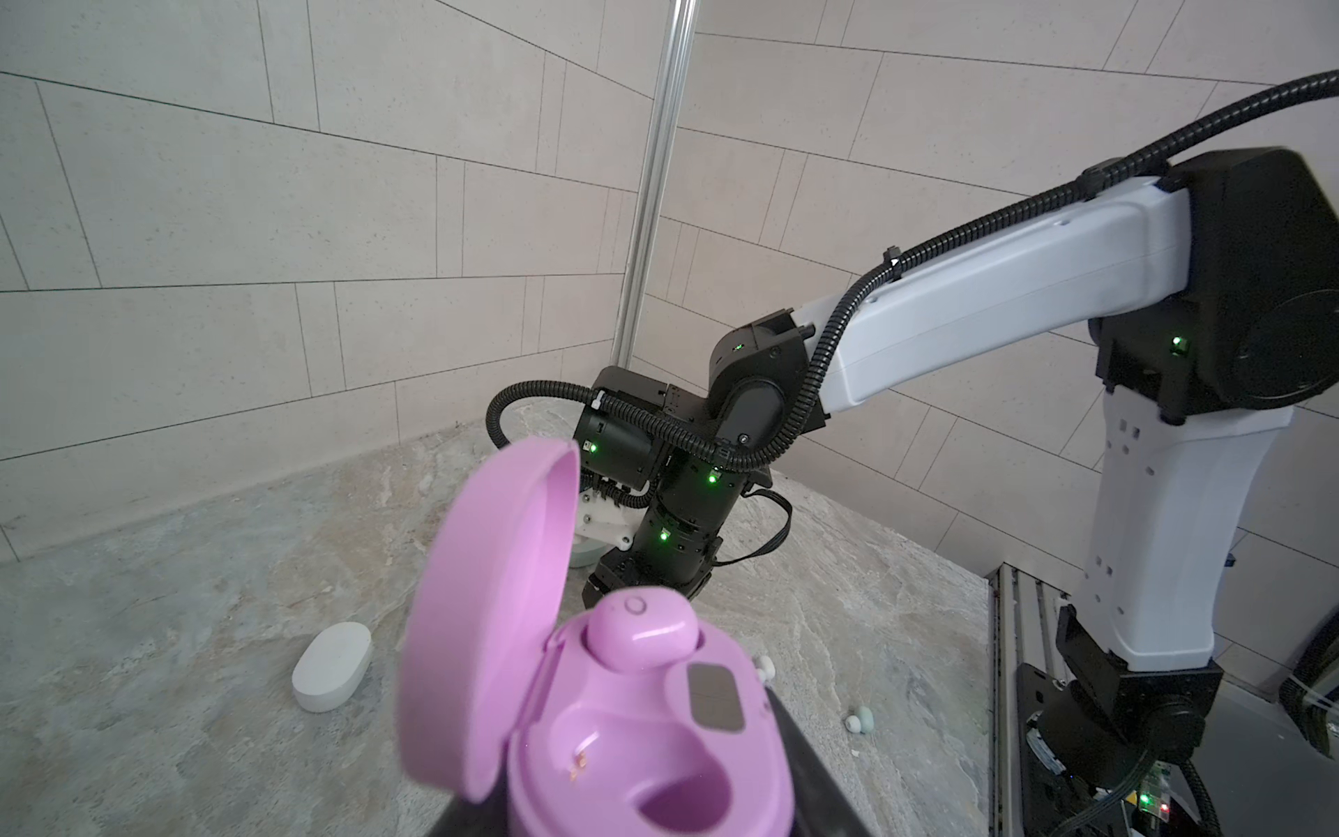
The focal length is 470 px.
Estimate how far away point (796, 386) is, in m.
0.286
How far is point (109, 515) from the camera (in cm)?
43.4
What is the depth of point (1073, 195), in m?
0.248
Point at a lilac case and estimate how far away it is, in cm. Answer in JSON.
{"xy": [638, 725], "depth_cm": 7.0}
